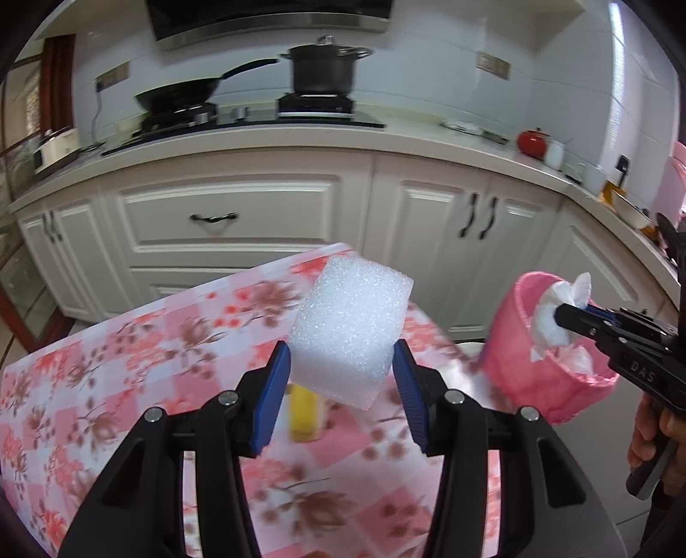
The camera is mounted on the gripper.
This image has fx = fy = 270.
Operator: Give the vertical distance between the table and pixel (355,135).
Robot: Roughly 0.190 m.
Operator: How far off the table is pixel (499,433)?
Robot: Roughly 0.195 m.
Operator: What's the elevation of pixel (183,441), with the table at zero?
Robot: Roughly 0.187 m.
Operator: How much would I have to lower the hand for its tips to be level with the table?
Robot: Roughly 0.157 m.
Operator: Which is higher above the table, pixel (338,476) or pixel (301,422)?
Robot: Pixel (301,422).
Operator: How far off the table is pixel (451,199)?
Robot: Roughly 0.062 m.
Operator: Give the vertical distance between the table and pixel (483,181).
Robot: Roughly 0.128 m.
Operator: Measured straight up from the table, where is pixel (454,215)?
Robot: Roughly 0.020 m.
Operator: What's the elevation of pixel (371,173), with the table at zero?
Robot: Roughly 0.104 m.
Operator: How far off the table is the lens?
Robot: Roughly 0.267 m.
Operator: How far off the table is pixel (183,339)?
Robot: Roughly 0.000 m.
